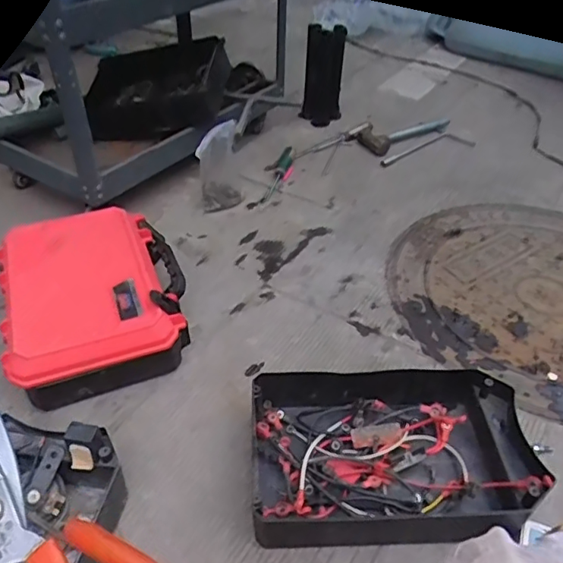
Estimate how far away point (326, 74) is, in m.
1.41
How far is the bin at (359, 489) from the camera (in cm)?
71.8
